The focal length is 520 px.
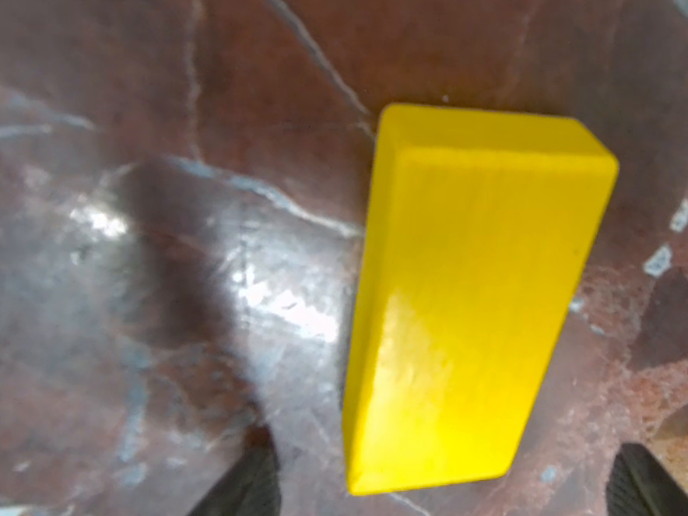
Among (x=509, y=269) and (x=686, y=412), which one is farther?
(x=686, y=412)

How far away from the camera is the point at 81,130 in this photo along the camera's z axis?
67mm

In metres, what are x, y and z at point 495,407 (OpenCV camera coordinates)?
(0.024, 0.022, 0.084)

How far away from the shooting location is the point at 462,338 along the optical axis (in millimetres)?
74

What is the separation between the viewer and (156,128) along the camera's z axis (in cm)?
6.8

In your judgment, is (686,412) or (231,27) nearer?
(231,27)

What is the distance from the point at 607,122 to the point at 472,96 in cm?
2.2

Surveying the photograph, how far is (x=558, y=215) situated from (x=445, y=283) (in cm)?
1.7

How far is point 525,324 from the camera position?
74mm

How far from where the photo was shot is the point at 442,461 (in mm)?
91

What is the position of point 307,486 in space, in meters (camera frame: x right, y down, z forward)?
(-0.006, 0.042, 0.114)

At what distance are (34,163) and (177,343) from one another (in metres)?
0.032

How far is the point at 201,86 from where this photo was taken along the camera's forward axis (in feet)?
0.213

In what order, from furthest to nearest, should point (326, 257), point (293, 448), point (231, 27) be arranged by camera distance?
point (293, 448) → point (326, 257) → point (231, 27)

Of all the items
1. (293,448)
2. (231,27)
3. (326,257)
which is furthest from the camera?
(293,448)

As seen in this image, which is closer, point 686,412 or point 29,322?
point 29,322

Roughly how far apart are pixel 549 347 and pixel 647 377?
4.8 cm

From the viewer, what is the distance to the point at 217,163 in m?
0.071

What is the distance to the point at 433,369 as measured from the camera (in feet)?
0.254

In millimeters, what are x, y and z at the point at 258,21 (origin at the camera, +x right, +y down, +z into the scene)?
(-10, -26, 61)

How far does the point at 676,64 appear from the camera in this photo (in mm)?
67

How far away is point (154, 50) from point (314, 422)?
6.7cm

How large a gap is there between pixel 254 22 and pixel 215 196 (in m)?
0.023
